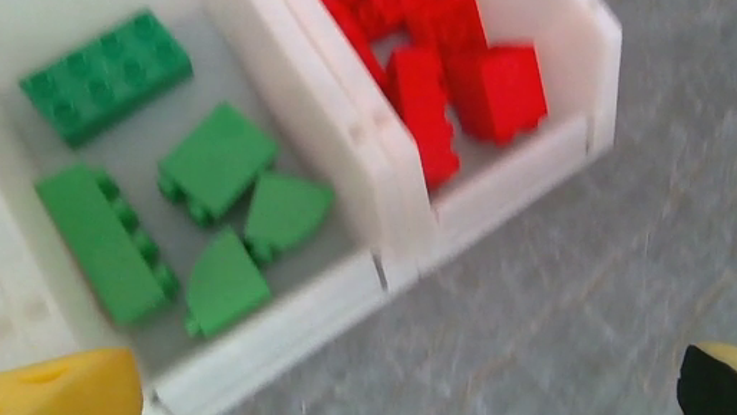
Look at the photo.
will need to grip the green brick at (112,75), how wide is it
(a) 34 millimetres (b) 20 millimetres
a
